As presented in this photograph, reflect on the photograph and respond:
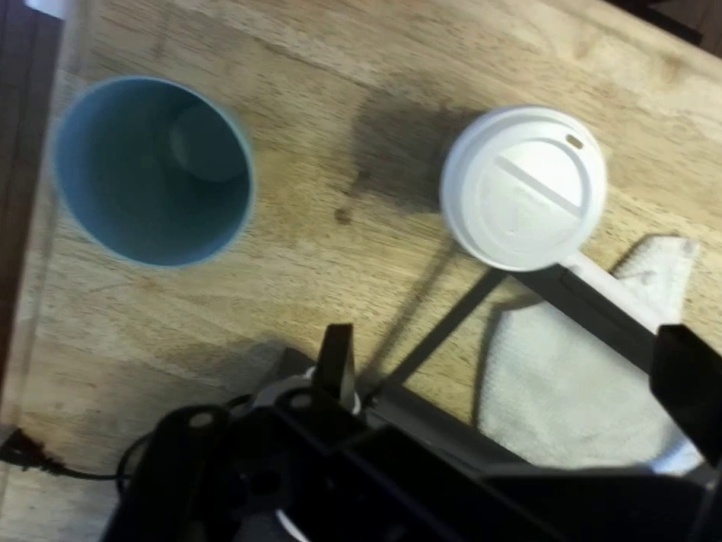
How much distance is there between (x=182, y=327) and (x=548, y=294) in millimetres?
269

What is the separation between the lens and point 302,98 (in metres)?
0.379

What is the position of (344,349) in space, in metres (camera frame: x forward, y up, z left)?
(0.140, -0.020, 0.004)

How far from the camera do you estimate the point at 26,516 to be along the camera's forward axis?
479 millimetres

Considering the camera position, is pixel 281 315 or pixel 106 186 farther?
pixel 281 315

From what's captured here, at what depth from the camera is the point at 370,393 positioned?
0.441m

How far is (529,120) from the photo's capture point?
0.272 m

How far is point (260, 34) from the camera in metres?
0.366

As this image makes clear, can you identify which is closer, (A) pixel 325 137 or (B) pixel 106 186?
(B) pixel 106 186

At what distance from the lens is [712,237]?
1.391 ft

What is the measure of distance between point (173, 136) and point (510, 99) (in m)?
0.228

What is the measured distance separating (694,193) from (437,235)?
0.657 feet

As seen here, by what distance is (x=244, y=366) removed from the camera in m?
0.443

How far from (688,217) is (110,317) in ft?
1.456

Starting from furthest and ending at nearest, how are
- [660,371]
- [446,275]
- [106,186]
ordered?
[446,275], [106,186], [660,371]

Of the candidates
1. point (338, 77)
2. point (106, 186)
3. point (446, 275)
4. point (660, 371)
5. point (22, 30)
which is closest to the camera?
point (660, 371)

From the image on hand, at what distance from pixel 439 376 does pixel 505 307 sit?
0.260 ft

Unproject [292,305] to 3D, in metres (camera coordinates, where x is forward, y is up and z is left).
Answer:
(0.428, -0.026, 0.051)

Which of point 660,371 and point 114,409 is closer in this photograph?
point 660,371

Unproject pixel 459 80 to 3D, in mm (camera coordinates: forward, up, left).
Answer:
(379, 131, -68)

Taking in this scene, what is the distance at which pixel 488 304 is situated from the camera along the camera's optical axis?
0.426 m

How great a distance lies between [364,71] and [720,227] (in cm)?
30.0

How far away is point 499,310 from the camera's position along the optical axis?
42.7 centimetres
